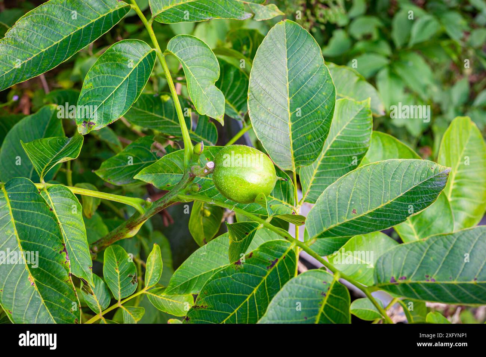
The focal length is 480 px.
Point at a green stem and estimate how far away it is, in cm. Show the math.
Position in the image: (295, 242)
Edges: (178, 195), (393, 322)
Size in pixels = sqrt((393 - 178)^2 + (322 - 195)^2) = 250 px
Actual size ≈ 16.3 cm
Depth = focal length * actual size / size in pixels = 480 * 16.3 / 250 = 31.3 cm
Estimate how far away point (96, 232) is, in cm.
44.6
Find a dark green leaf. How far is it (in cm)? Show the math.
Position in the image: (290, 95)
Edges: (286, 19), (294, 170)
Size in pixels = sqrt((294 - 286)^2 + (170 - 19)^2) = 151 px
Actual size ≈ 10.2 cm
Depth = focal length * actual size / size in pixels = 480 * 10.2 / 151 = 32.4 cm
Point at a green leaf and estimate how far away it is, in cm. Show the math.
Position in the image: (176, 171)
Edges: (145, 168), (292, 197)
Size in pixels = sqrt((292 - 145)^2 + (197 - 168)^2) = 150 px
Actual size ≈ 11.3 cm
Depth = focal length * actual size / size in pixels = 480 * 11.3 / 150 = 36.2 cm
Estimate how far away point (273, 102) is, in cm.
32.8
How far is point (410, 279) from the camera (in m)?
0.306
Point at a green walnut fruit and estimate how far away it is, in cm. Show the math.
Position in the image: (243, 173)
Edges: (214, 164), (274, 183)
Size in pixels = sqrt((274 - 214)^2 + (183 - 164)^2) = 63 px
Actual size ≈ 4.0 cm
Depth = focal length * actual size / size in pixels = 480 * 4.0 / 63 = 30.5 cm
